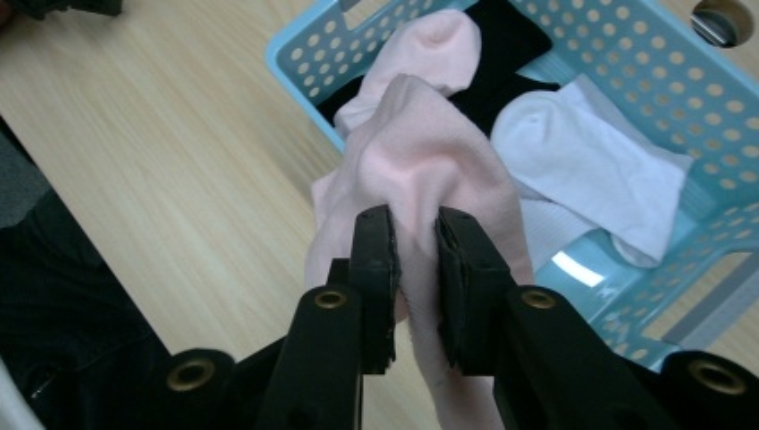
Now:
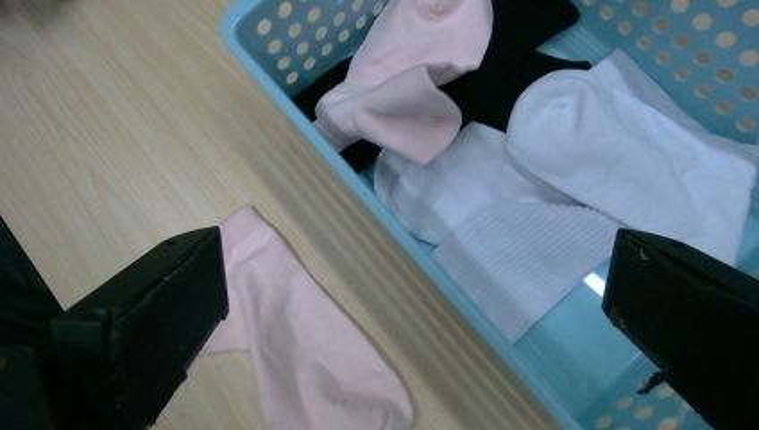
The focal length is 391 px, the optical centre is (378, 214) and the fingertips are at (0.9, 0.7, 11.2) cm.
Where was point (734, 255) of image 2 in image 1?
[665, 241]
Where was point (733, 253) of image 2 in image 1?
[664, 240]
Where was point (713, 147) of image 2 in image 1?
[653, 156]
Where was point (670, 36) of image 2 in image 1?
[621, 66]
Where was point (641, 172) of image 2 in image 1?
[595, 175]
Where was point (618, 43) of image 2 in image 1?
[582, 69]
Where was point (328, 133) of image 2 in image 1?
[345, 138]
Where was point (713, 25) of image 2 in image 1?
[650, 61]
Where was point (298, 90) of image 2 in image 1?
[318, 102]
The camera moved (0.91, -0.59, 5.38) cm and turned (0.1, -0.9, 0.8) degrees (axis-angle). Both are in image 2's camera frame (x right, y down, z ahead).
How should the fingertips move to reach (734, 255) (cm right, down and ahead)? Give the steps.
Match in image 1: (665, 241)
Lens distortion: small
Corrected for the turn = (665, 241) rotated by (-0.1, 0.9, -0.8) degrees = (675, 238)
Parallax in x = 675 − 734 = -59 px
Pixels from centre = 675 − 378 = 297 px
Depth = (focal length × move right − pixels from centre × move ahead) / parallax = (391 × 0.91 − 297 × 5.38) / (-59) = (355.81 − 1597.86) / (-59) = -1242.05 / (-59) = 21.1 cm
Right of the camera ≈ 19.4 cm
Down from the camera ≈ 2.2 cm
Offset = (right, down, depth) − fingertips = (19.4, 2.2, 21.1) − (0.9, 0.7, 11.2) = (18.5, 1.5, 9.9) cm
If I closed now, would that point be between the fingertips? no
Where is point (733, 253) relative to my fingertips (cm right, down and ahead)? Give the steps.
Match in image 1: (664, 240)
Lens distortion: small
Corrected for the turn = (664, 240) rotated by (-0.1, 0.9, -0.8) degrees = (674, 237)
Parallax in x = 674 − 733 = -59 px
Pixels from centre = 674 − 378 = 296 px
Depth = (focal length × move right − pixels from centre × move ahead) / parallax = (391 × 0.91 − 296 × 5.38) / (-59) = (355.81 − 1592.48) / (-59) = -1236.67 / (-59) = 21.0 cm
Right of the camera ≈ 19.3 cm
Down from the camera ≈ 2.1 cm
Offset = (right, down, depth) − fingertips = (19.3, 2.1, 21.0) − (0.9, 0.7, 11.2) = (18.4, 1.4, 9.8) cm
If I closed now, would that point be between the fingertips? no
